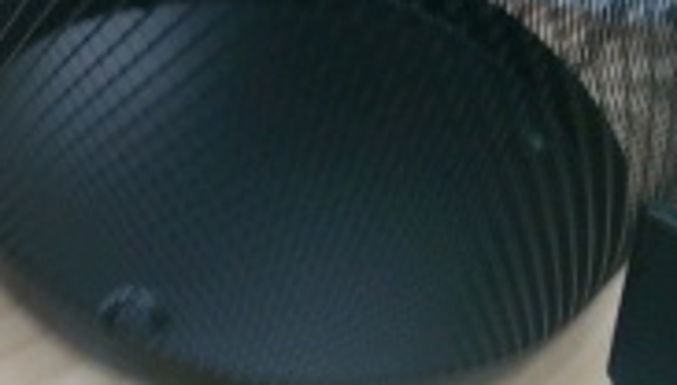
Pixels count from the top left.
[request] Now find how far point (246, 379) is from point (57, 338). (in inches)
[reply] 1.8 in
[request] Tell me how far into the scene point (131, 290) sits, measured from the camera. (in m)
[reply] 0.158 m
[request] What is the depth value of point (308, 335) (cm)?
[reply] 16.4 cm
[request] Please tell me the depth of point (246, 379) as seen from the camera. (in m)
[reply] 0.170 m
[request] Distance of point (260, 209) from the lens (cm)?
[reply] 14.8 cm
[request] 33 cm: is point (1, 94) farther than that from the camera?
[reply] no
